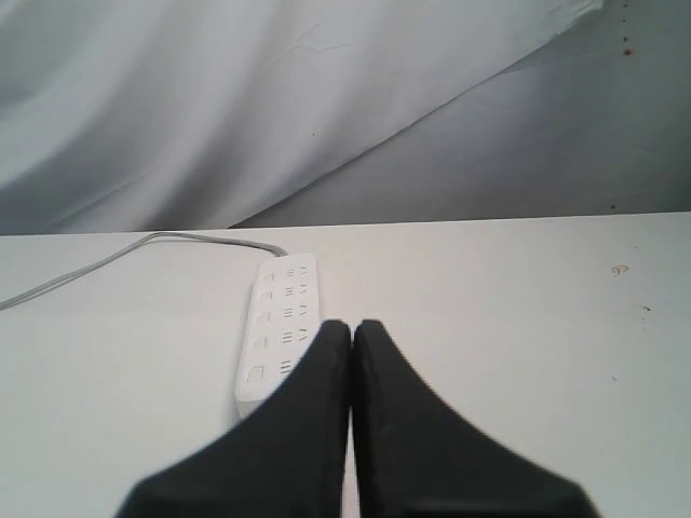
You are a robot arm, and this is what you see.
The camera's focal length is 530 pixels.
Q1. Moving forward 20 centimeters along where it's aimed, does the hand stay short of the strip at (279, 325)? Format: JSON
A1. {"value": true}

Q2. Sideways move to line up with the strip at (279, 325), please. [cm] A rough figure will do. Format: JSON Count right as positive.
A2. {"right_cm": -6}

